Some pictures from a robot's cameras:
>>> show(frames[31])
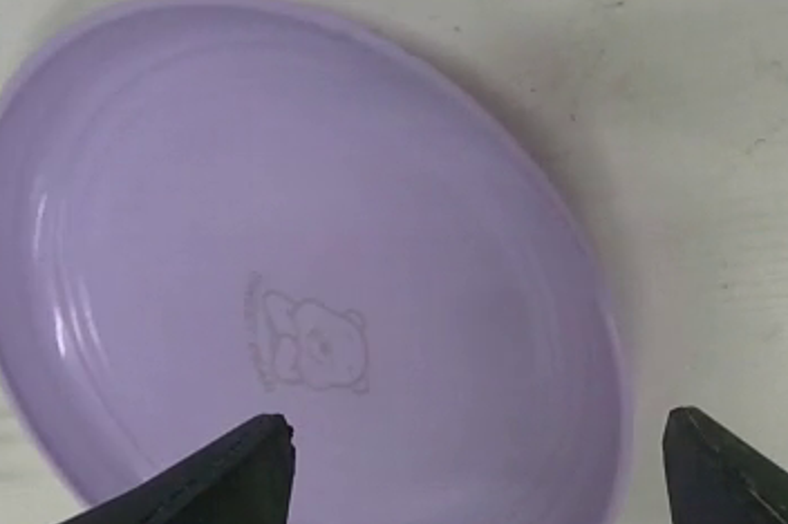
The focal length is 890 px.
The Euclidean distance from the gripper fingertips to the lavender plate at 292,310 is 12 cm.
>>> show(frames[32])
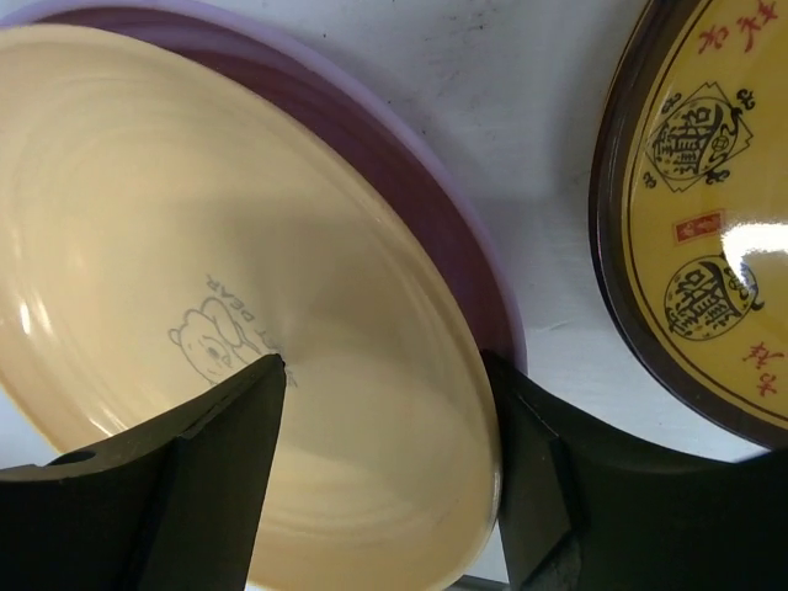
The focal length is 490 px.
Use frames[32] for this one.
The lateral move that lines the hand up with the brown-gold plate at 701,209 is 7 cm to the right.
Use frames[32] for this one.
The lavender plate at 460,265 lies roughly 4 cm from the fingertips.
